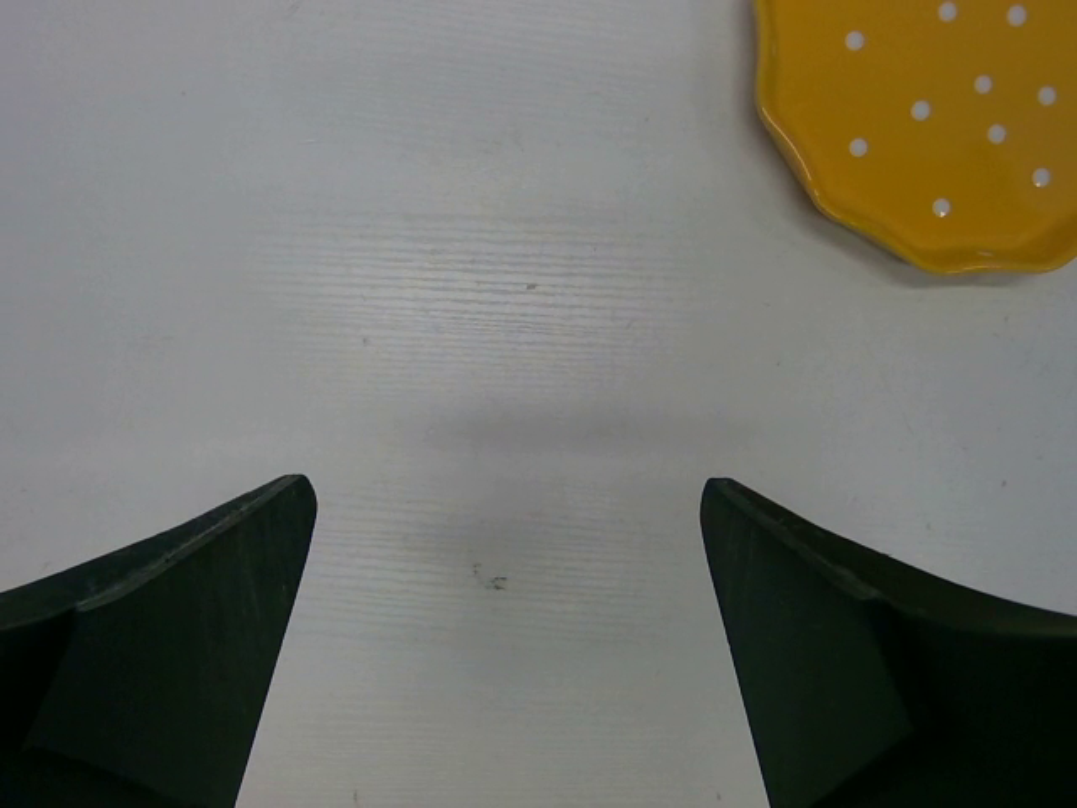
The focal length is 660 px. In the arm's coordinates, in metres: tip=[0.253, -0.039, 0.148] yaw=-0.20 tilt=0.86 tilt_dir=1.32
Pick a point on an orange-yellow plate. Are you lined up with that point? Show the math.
Orange-yellow plate: at (921, 116)
Going straight down, the gripper lands at: (500, 447)
Gap right in the image: about 0.176 m
Gap up in the image: about 0.139 m
Image right, in the arm's axes = (cos(yaw), sin(yaw)) = (cos(-0.20), sin(-0.20)) = (0.980, -0.199)
Image up, in the arm's axes = (-sin(yaw), cos(yaw)) = (0.199, 0.980)
Move = gap right * image right + gap up * image up = 0.176 * (0.980, -0.199) + 0.139 * (0.199, 0.980) = (0.200, 0.101) m
Goal = tip + move = (0.253, -0.039) + (0.200, 0.101) = (0.453, 0.062) m
Distance to move = sqrt(0.200^2 + 0.101^2) = 0.224 m
Lined up (within 0.02 m)? 0.224 >= 0.02, so no
